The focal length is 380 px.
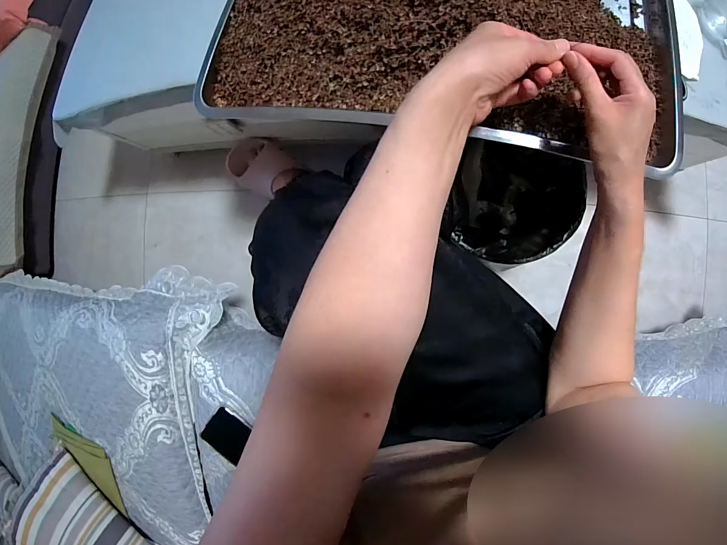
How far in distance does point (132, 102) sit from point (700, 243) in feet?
4.408

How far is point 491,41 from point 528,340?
286 millimetres

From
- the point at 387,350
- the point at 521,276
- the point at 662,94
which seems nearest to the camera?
the point at 387,350

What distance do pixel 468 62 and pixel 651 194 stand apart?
0.854 m

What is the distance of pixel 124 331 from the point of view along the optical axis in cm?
52.7

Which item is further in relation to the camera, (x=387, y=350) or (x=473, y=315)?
(x=473, y=315)

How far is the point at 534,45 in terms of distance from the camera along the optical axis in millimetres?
232

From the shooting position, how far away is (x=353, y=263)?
0.238 m

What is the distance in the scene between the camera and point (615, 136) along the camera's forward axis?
0.233 metres

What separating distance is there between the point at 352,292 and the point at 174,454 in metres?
0.555

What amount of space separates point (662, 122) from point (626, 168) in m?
0.200

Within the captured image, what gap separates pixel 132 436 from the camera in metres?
0.515

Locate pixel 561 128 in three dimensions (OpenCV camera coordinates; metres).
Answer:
(0.208, -0.157, 0.343)

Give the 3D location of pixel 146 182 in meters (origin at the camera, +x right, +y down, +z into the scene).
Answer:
(-0.623, -0.237, 0.906)

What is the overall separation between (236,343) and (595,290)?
1.713 ft

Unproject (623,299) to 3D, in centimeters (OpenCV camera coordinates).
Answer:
(23.3, 2.7, 28.2)

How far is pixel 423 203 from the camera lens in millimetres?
243

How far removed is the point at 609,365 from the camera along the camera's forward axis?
0.296m

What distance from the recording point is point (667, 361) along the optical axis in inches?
17.76

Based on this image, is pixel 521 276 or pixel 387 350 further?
pixel 521 276

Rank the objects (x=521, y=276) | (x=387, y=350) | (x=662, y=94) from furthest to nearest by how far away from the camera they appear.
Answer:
(x=521, y=276), (x=662, y=94), (x=387, y=350)

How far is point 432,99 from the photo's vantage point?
0.230 metres

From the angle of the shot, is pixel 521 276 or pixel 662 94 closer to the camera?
pixel 662 94
